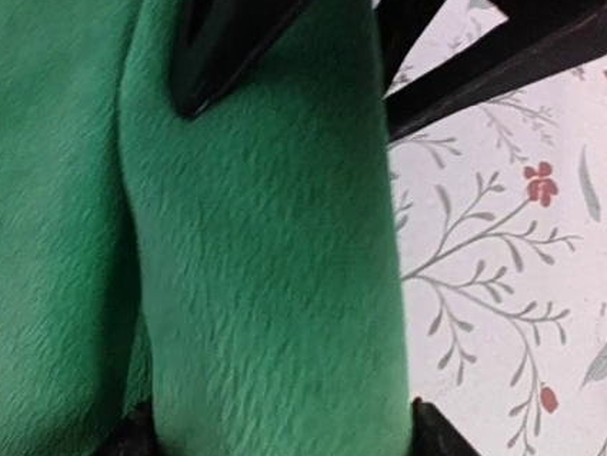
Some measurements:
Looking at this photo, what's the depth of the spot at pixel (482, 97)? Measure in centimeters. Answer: The range from the camera to the spot at pixel (482, 97) is 10.8 cm.
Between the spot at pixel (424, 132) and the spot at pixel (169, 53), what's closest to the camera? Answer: Measured from the camera, the closer of the spot at pixel (424, 132) and the spot at pixel (169, 53) is the spot at pixel (169, 53).
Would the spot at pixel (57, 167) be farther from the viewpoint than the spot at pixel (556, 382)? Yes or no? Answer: No.
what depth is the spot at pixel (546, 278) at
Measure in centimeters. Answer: The spot at pixel (546, 278) sits 15.8 cm from the camera.
